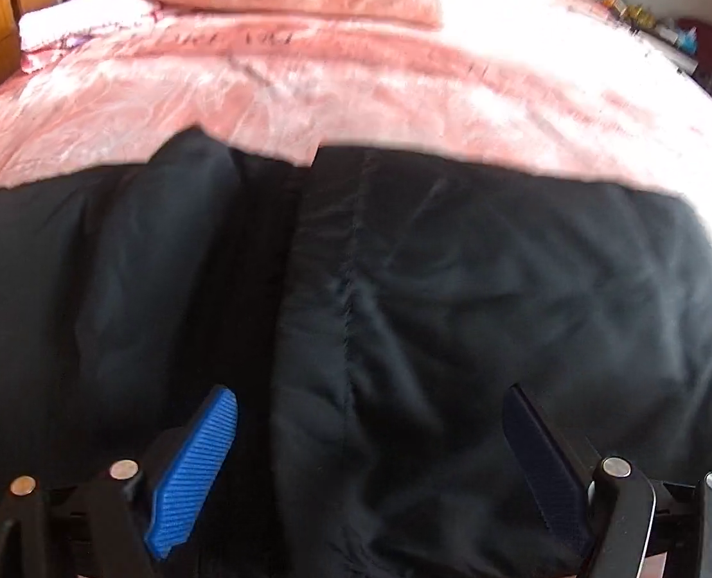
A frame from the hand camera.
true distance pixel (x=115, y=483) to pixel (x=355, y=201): 14 centimeters
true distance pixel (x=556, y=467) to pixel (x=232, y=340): 13 centimeters
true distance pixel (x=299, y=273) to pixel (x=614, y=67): 78 centimeters
